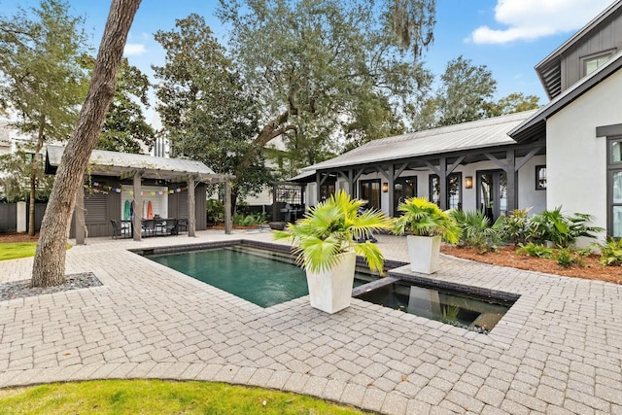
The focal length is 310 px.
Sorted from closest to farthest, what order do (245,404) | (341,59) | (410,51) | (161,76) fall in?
1. (245,404)
2. (410,51)
3. (341,59)
4. (161,76)

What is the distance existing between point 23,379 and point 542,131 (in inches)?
389

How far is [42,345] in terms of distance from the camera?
2711 millimetres

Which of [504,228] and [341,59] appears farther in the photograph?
[341,59]

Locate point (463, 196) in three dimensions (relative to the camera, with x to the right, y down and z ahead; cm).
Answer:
(574, -40, 1154)

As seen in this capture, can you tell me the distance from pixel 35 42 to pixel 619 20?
15.0 metres

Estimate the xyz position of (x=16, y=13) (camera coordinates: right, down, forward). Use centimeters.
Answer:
(-804, -530, 834)

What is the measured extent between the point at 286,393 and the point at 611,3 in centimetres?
1082

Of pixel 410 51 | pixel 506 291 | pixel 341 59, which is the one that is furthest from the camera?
pixel 341 59

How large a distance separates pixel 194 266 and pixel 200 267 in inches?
7.5

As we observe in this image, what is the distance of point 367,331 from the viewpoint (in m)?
2.94

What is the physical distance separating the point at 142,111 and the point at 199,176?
9.54 m

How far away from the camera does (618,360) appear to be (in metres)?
2.36

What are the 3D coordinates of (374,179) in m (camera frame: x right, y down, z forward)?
(2.91, -1.29, 13.98)

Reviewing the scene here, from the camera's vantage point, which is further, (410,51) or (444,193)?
(444,193)

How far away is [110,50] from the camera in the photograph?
4148 mm

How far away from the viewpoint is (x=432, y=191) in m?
12.5

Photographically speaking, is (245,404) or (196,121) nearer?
(245,404)

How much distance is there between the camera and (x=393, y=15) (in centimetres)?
489

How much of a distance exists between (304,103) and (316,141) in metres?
2.73

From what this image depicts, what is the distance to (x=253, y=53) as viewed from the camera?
1348 centimetres

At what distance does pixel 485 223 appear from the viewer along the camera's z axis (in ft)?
23.7

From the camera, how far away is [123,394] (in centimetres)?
199
